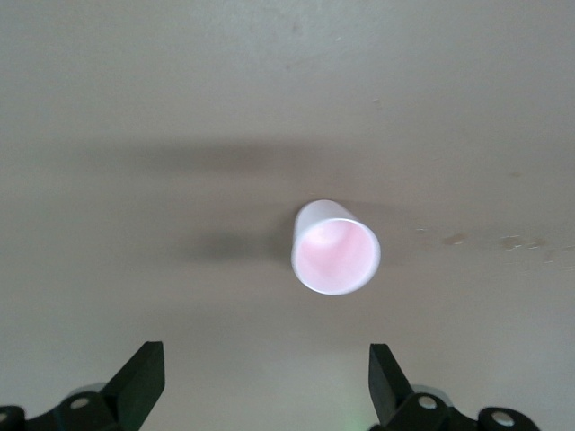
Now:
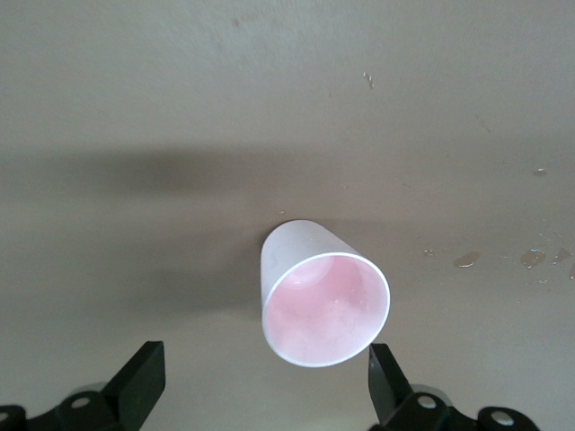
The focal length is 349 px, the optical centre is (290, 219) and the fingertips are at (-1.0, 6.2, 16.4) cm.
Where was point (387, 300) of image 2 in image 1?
[379, 256]
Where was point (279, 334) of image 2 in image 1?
[305, 272]
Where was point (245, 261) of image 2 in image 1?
[281, 229]
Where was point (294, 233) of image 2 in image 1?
[317, 207]
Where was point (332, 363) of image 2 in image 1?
[339, 293]
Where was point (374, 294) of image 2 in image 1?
[369, 250]
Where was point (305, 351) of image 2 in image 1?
[322, 285]
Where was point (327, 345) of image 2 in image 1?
[337, 282]
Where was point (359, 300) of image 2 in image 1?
[360, 255]
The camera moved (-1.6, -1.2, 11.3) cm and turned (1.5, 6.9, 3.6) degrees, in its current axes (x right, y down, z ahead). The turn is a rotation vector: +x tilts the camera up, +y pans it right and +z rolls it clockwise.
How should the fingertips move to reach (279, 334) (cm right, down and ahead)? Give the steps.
Match in image 1: (305, 272)
Lens distortion: small
With the camera's turn undone = (305, 272) rotated by (-1.5, -6.9, -3.6) degrees = (267, 282)
Disparity in y = 282 − 334 = -52 px
Pixels from centre = 282 − 219 = 63 px
Depth = (focal length × move down − pixels from centre × move ahead) ÷ disparity = (349 × (-1.2) − 63 × 11.3) ÷ (-52) = (-418.8 − 711.9) ÷ (-52) = -1130.7 ÷ (-52) = 21.7 cm
Right of the camera = (x − centre x) × depth ÷ focal length = (279 − 290) × 21.7 ÷ 349 = -0.7 cm
Down from the camera = (y − centre y) × depth ÷ focal length = (334 − 219) × 21.7 ÷ 349 = 7.2 cm
Offset = (right, down, depth) − fingertips = (-0.7, 7.2, 21.7) − (-1.0, 6.2, 16.4) = (0.3, 1.0, 5.3) cm
Between the fingers? no
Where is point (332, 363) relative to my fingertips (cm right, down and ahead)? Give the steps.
Match in image 1: (339, 293)
Lens distortion: small
With the camera's turn undone = (339, 293) rotated by (-1.5, -6.9, -3.6) degrees = (302, 300)
Disparity in y = 300 − 363 = -63 px
Pixels from centre = 300 − 219 = 81 px
Depth = (focal length × move down − pixels from centre × move ahead) ÷ disparity = (349 × (-1.2) − 81 × 11.3) ÷ (-63) = (-418.8 − 915.3) ÷ (-63) = -1334.1 ÷ (-63) = 21.2 cm
Right of the camera = (x − centre x) × depth ÷ focal length = (332 − 290) × 21.2 ÷ 349 = 2.6 cm
Down from the camera = (y − centre y) × depth ÷ focal length = (363 − 219) × 21.2 ÷ 349 = 8.7 cm
Offset = (right, down, depth) − fingertips = (2.6, 8.7, 21.2) − (-1.0, 6.2, 16.4) = (3.6, 2.5, 4.8) cm
Between the fingers? no
